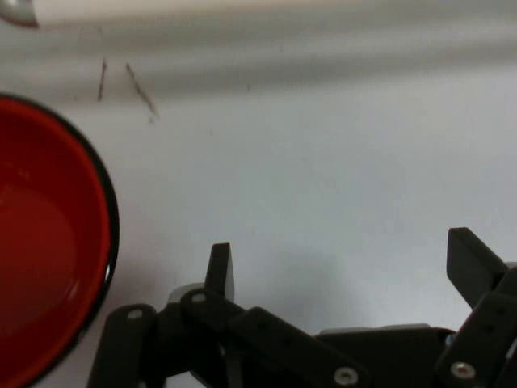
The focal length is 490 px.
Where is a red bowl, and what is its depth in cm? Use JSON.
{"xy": [44, 242], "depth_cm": 25.9}
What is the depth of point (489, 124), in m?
0.302
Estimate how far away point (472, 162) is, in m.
0.293
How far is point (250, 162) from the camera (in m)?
0.289
